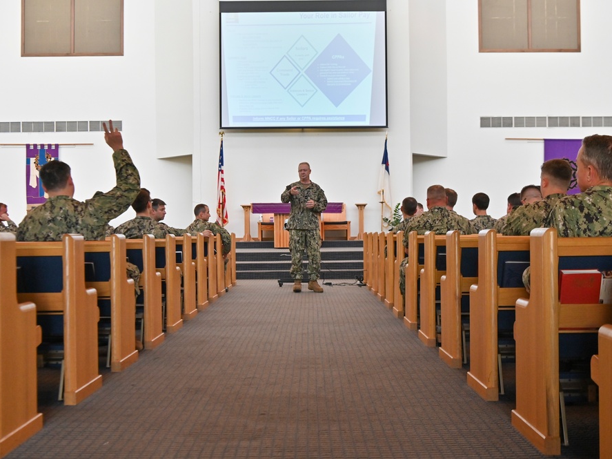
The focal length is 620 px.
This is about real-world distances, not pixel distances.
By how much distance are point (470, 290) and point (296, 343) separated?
1.49 meters

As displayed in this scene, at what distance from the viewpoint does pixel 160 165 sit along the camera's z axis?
12772mm

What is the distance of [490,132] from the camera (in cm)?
1260

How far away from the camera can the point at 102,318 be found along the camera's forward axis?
11.9 feet

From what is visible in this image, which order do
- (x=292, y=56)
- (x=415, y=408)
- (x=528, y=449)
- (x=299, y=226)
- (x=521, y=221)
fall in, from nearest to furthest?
(x=528, y=449), (x=415, y=408), (x=521, y=221), (x=299, y=226), (x=292, y=56)

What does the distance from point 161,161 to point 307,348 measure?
9566mm

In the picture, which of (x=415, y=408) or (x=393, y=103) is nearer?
(x=415, y=408)

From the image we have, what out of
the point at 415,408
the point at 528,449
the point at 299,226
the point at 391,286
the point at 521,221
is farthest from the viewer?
the point at 299,226

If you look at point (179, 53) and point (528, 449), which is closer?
point (528, 449)

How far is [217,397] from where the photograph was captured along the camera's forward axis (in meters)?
2.84

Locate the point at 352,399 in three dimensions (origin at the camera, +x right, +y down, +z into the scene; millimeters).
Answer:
(211, 765, 2801)

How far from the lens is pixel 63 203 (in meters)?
3.56

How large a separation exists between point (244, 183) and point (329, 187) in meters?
1.68

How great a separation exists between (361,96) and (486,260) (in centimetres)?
957

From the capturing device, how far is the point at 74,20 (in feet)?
41.3

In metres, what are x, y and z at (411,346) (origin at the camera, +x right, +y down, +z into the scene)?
(0.68, 0.76, 4.02)

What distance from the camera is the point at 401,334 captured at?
4481 mm

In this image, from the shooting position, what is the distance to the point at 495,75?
1258cm

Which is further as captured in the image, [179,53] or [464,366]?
[179,53]

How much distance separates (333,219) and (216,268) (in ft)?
16.6

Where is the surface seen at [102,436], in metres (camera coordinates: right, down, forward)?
(-0.76, 0.77, 2.33)

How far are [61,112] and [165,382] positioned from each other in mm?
10820

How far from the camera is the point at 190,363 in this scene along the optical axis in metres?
3.59
